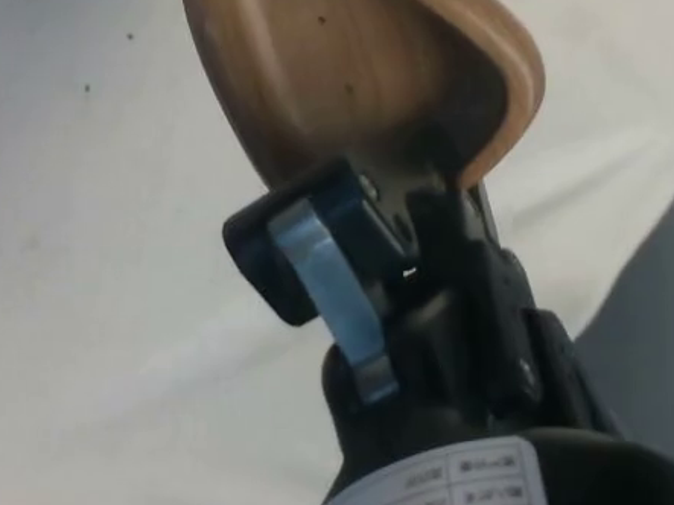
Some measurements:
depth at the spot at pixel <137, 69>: 38.5 centimeters.
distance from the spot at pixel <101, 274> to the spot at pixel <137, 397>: 11.4 centimeters.
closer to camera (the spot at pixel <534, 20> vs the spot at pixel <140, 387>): The spot at pixel <534, 20>.
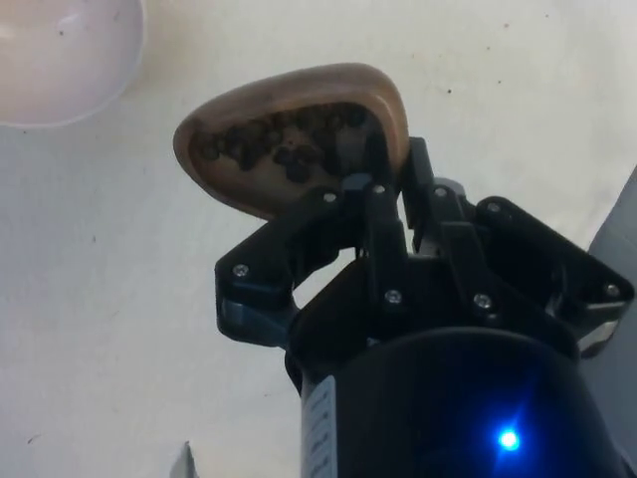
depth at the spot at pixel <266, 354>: 61.3 centimeters.
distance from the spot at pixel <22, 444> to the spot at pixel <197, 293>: 23.9 centimeters.
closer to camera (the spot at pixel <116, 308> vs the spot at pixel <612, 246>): The spot at pixel <116, 308>.
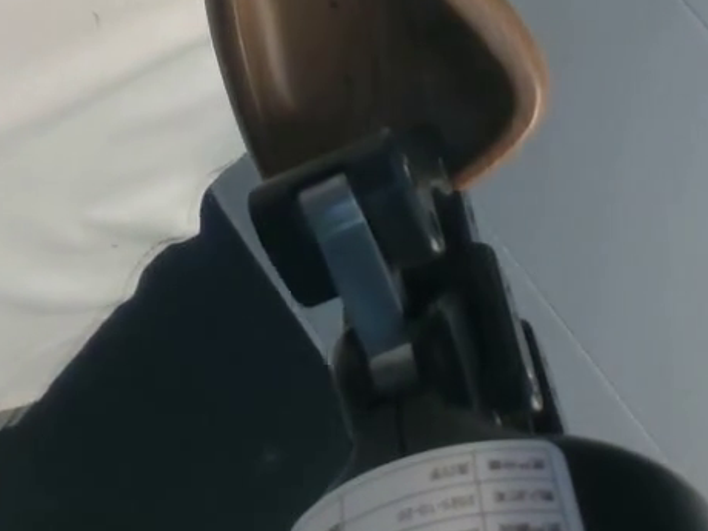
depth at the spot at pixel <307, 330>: 154.5 centimeters.
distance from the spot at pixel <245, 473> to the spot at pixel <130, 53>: 93.6 centimeters.
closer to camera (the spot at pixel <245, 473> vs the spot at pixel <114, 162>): The spot at pixel <114, 162>.
